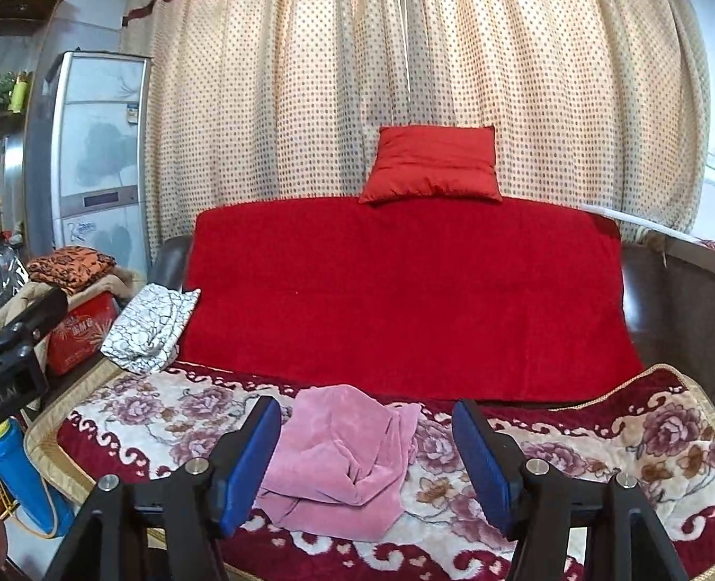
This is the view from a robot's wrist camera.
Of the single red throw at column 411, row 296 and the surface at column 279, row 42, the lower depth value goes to the single red throw at column 411, row 296.
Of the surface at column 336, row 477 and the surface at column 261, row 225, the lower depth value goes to the surface at column 336, row 477.
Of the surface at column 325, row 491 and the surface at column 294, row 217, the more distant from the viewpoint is the surface at column 294, row 217.
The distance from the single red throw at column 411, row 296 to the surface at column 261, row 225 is 52.5cm.
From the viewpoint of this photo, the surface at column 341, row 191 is 113.1cm away.
